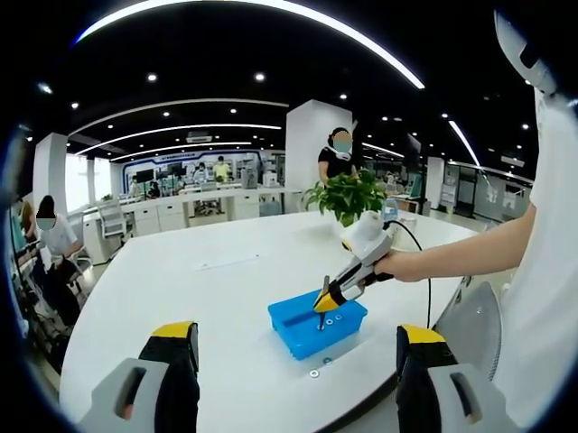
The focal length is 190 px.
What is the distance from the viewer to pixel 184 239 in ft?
2.77

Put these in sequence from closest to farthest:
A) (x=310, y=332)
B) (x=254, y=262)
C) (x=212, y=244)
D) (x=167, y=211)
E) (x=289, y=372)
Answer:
(x=289, y=372)
(x=310, y=332)
(x=254, y=262)
(x=212, y=244)
(x=167, y=211)

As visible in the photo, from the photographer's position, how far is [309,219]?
4.047ft

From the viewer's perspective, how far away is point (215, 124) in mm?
4015

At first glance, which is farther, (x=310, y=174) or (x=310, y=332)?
(x=310, y=174)

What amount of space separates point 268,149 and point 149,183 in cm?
366.3

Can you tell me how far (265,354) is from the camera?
11.58 inches

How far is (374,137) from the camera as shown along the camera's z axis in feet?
15.29

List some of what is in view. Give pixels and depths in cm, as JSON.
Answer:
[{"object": "potted plant", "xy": [348, 193], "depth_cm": 78.4}]

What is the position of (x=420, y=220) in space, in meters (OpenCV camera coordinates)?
(0.990, -0.117, 1.348)

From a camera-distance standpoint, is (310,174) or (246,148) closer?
(310,174)

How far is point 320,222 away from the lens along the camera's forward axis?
3.873 ft

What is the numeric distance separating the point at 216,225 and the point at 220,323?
0.84 meters

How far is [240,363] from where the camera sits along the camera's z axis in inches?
10.56

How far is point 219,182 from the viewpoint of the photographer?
485.4 cm

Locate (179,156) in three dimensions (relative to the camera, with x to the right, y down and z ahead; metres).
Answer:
(-3.748, -2.429, 4.688)

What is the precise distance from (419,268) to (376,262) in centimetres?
7.6

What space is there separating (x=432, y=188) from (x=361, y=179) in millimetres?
6273
